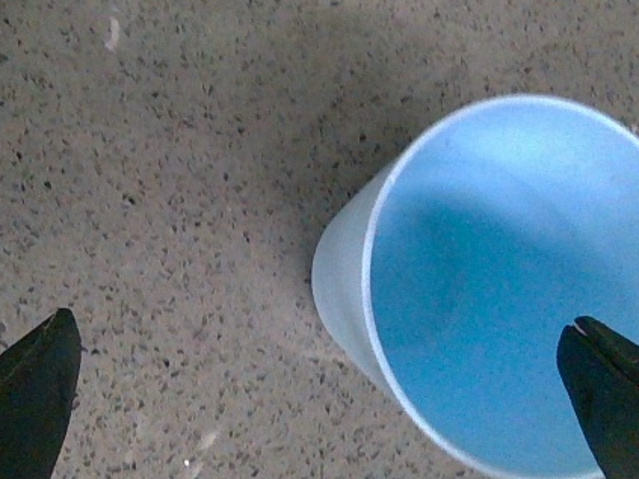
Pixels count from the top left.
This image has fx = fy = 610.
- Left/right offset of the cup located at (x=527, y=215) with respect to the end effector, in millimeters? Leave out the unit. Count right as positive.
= +65
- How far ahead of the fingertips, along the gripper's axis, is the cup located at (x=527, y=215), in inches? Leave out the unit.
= 2.6
